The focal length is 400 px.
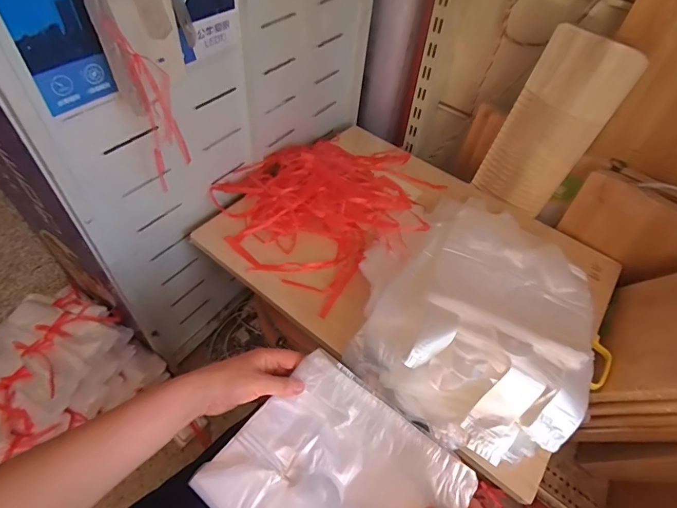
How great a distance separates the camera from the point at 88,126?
0.514 metres

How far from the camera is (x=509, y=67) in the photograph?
824 mm

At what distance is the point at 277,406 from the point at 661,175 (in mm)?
819

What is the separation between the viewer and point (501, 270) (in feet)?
2.036

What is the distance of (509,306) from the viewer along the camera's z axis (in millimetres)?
582

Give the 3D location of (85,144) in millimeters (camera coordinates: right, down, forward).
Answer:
(-329, -143, 520)

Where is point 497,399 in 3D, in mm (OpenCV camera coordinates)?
(197, 180, 496)

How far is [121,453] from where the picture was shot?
0.387m

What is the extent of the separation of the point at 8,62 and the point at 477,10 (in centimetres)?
79.5

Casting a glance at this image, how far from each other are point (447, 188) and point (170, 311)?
25.99 inches

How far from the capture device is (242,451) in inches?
17.30

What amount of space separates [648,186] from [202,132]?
76.4cm

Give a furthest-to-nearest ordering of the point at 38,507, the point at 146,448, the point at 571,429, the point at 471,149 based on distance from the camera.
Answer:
the point at 471,149, the point at 571,429, the point at 146,448, the point at 38,507

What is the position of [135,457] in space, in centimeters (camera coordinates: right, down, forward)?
(-19.9, 19.9, 39.8)

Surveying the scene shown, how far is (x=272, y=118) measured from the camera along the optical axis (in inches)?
31.19

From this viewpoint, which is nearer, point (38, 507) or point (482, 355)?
point (38, 507)

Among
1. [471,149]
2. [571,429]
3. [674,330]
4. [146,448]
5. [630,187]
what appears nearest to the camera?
[146,448]

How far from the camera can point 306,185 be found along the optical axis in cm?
74.0

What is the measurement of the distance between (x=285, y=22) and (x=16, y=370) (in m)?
0.838

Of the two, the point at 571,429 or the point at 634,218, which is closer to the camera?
the point at 571,429

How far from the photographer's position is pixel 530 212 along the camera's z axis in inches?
32.45

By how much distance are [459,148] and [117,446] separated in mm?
852

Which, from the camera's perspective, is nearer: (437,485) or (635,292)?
(437,485)
